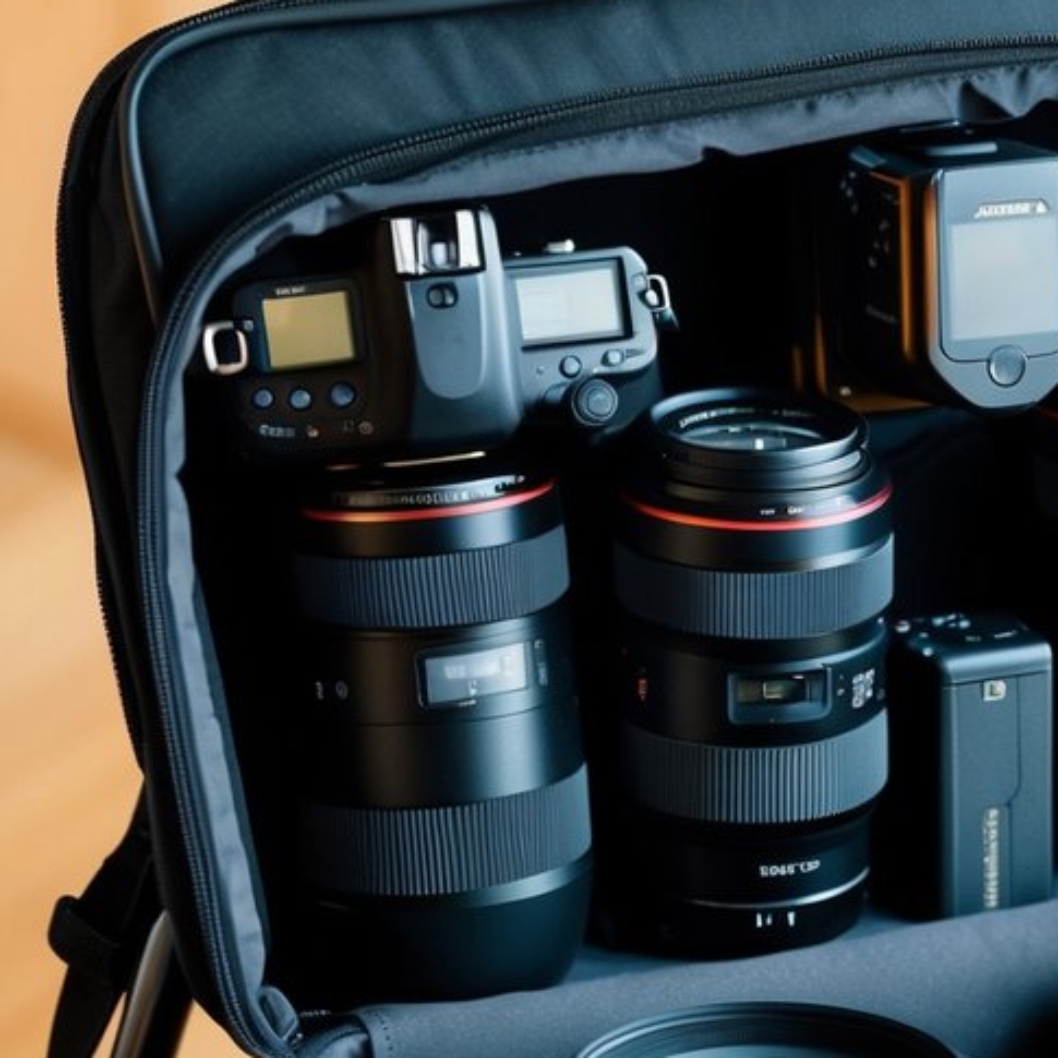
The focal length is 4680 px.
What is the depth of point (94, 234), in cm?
117.0
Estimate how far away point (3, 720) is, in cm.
187.7
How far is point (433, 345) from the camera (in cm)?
118.3
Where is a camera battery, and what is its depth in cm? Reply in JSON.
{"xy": [969, 766], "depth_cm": 128.0}
